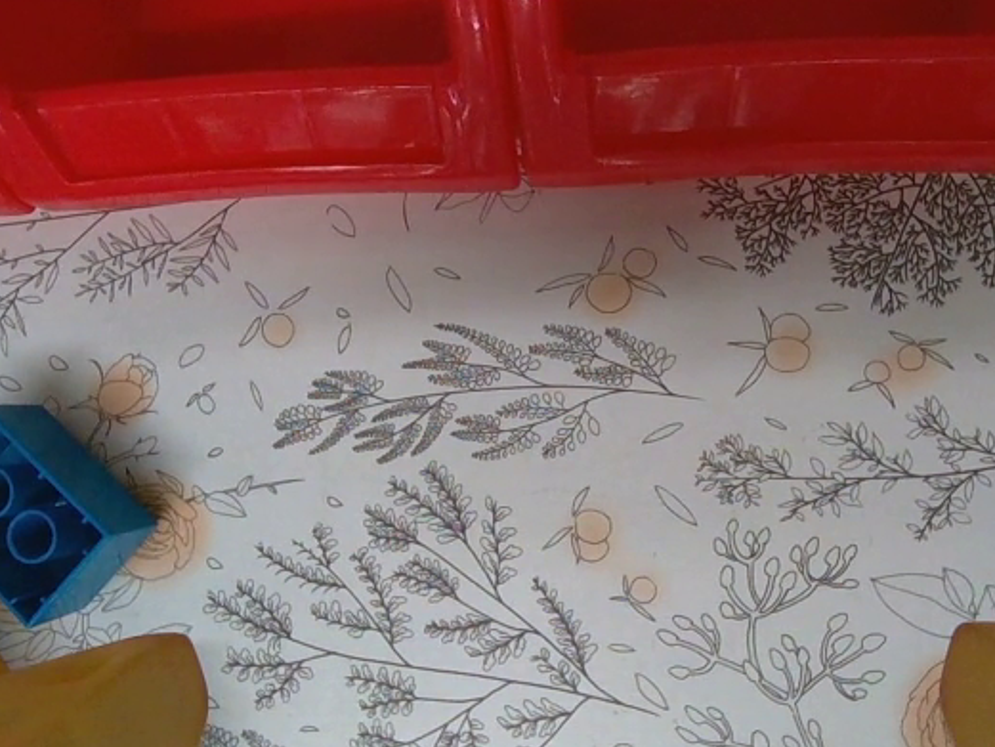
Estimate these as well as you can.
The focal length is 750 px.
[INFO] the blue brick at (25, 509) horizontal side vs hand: left
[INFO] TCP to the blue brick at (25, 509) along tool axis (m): 0.086
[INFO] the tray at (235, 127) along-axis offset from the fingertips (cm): 10.2
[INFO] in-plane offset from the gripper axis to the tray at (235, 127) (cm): left: 7.2; up: 5.4
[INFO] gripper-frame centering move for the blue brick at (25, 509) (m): left: 0.136; down: 0.035
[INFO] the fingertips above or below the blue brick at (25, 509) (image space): below
